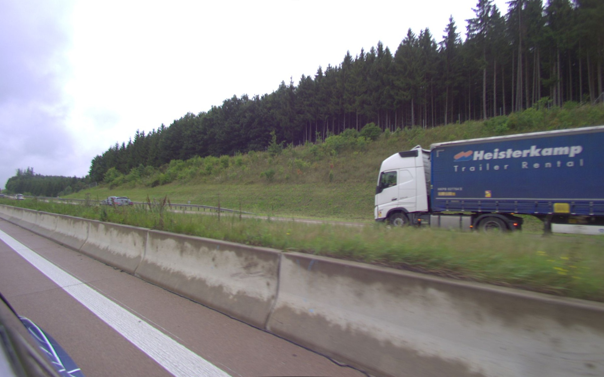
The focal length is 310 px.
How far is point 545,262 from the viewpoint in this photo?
2230 millimetres

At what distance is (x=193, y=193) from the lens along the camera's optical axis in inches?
2211

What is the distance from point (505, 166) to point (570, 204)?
231cm

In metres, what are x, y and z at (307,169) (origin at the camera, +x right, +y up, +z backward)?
(1.47, 2.53, -46.08)

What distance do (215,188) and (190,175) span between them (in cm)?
1531

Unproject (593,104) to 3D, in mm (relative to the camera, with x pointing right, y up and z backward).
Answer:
(30930, 8396, -32795)

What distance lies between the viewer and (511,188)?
11775mm

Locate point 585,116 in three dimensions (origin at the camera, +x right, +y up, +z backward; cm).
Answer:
(2987, 715, -3256)

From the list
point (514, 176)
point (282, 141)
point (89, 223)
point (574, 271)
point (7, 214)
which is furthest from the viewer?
point (282, 141)

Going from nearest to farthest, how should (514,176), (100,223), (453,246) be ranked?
1. (453,246)
2. (100,223)
3. (514,176)

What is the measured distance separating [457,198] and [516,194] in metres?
2.02

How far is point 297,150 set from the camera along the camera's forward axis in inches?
2343

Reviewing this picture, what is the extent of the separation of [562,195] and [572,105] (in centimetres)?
3233

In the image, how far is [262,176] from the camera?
50.3 m

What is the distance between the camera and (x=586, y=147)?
34.3ft

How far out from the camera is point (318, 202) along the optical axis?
3397 centimetres

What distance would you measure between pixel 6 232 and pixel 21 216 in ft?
10.1

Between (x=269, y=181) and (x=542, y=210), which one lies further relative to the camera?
(x=269, y=181)

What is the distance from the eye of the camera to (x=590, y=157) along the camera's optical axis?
10346 millimetres

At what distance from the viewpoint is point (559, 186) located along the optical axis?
35.5 feet

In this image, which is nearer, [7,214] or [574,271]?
[574,271]

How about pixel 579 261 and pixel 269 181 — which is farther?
pixel 269 181

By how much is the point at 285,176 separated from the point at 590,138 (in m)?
39.2
